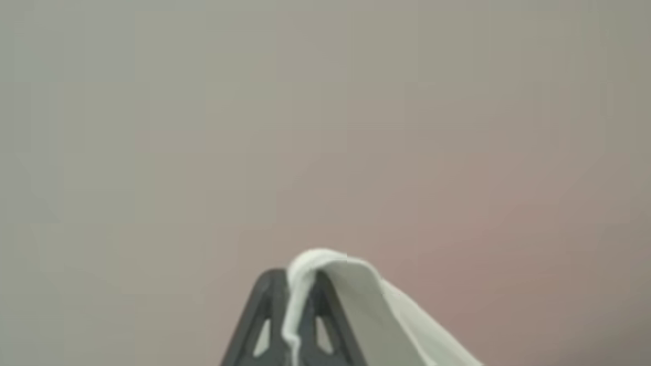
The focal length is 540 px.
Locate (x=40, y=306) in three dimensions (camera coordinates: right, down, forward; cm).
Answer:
(-19.8, 8.5, 35.1)

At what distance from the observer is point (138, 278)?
0.365 meters

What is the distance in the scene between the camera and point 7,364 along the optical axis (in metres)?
0.358

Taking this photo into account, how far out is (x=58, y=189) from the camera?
1.067ft

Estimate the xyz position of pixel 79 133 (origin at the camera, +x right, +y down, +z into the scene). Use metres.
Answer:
(-0.145, -0.030, 0.311)

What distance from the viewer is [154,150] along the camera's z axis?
32.8 cm

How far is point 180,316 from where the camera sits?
1.264 ft

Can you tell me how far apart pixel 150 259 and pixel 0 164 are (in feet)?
0.367

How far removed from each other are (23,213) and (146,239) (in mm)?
79

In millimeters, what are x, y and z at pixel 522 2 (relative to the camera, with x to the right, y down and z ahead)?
(117, -107, 351)

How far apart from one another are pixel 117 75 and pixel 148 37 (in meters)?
0.027

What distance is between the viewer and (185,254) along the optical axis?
14.64 inches

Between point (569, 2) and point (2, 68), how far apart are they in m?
0.337

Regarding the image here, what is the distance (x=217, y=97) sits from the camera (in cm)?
32.0

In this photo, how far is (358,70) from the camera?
33.3 cm

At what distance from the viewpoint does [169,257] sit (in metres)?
0.368
